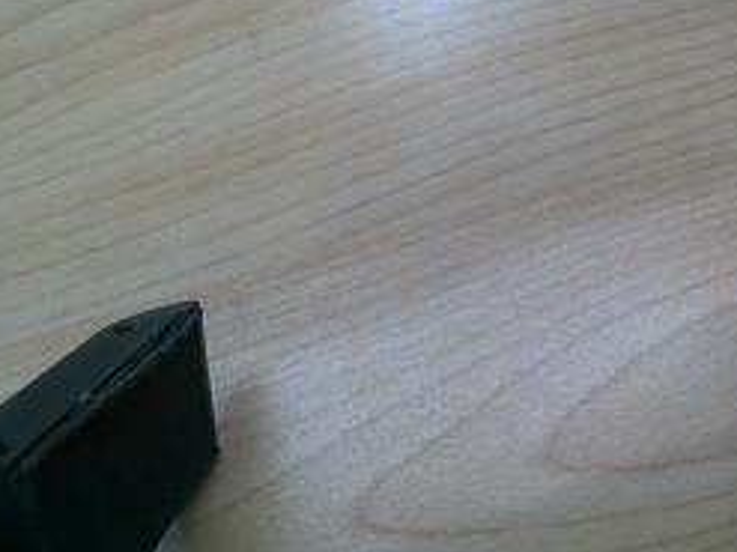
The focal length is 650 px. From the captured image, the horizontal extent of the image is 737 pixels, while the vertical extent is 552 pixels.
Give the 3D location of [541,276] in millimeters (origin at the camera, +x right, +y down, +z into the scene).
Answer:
(29, 0, 107)

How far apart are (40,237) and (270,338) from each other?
0.154ft

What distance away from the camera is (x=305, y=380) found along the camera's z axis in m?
0.104

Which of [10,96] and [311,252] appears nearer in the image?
[311,252]

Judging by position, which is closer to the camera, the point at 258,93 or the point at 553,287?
the point at 553,287

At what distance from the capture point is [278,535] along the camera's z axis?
0.093 meters

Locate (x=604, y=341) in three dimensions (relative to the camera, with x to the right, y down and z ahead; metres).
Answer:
(0.038, 0.011, 0.100)

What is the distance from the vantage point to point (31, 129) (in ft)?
0.442

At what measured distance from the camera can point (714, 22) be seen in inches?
5.06

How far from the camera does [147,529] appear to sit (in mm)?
71

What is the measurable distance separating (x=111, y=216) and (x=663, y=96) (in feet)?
0.347

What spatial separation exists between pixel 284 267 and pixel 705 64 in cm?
9.3

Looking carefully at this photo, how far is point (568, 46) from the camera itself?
130mm

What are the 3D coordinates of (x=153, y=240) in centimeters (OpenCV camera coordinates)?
(-3.7, -0.6, 11.9)

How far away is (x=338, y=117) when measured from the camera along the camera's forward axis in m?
0.128

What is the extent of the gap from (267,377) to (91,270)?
0.038 m

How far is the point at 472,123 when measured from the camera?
12.3cm

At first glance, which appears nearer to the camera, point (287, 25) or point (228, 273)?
point (228, 273)

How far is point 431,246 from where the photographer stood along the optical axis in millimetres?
112

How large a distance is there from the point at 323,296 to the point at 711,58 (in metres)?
0.092

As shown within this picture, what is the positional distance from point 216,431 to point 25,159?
0.069m
